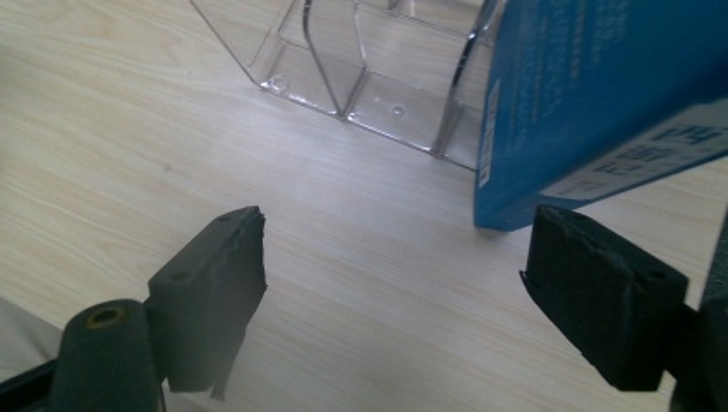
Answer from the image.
> depth from camera for point column 443, row 212
273 mm
> What's the range from the camera to point column 550, row 109?
143 mm
> How far from the camera would you say point column 188, row 24 is?
329 mm
> Does the gap between the lens and point column 373, row 117 exceed 490 mm?
no
> Please compare point column 491, row 182 and point column 558, row 191 and say which is nearer to the camera.
point column 558, row 191
> How much distance separates the camera from point column 163, row 260?
295 mm
> Length of the straight line joining point column 550, row 109 and point column 558, row 191?
32 mm
